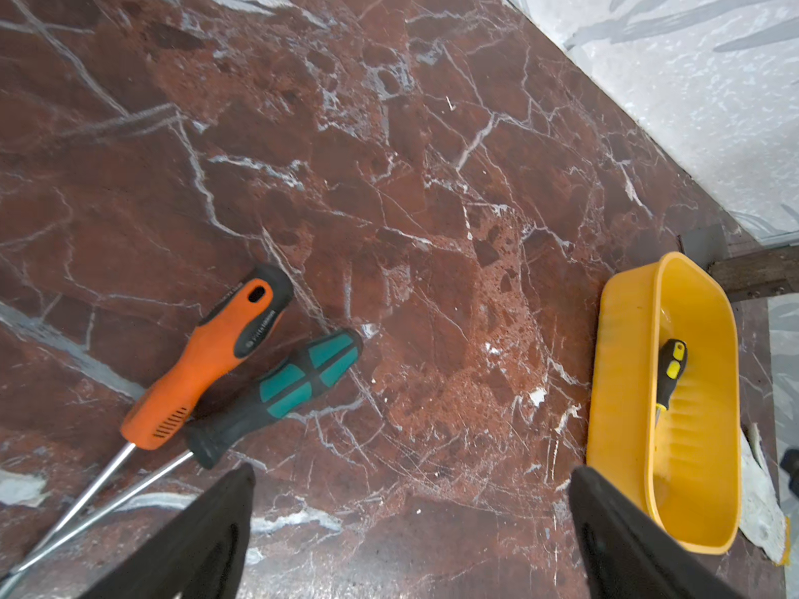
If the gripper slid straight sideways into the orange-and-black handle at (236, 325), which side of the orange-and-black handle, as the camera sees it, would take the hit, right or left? right
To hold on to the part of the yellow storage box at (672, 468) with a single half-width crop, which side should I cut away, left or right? left
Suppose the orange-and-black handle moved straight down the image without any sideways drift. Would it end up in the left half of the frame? yes
